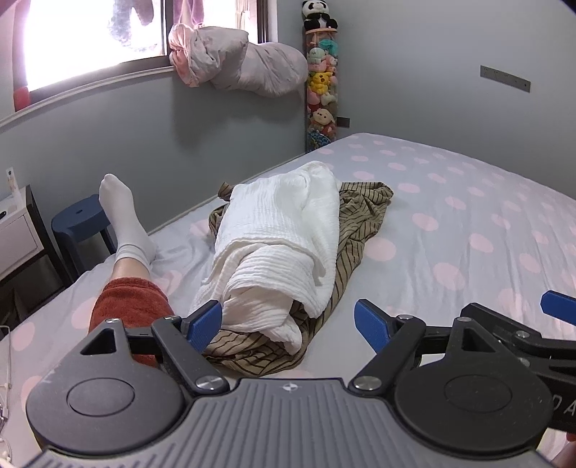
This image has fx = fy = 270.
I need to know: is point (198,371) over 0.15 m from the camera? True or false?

false

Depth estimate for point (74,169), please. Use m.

0.88 m

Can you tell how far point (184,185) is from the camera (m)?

1.41 m

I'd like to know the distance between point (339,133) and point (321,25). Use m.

0.99 m

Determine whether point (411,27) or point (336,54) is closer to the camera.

point (411,27)

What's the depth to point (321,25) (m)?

1.56 m

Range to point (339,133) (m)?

2.20 m

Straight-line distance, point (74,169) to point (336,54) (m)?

2.02 m

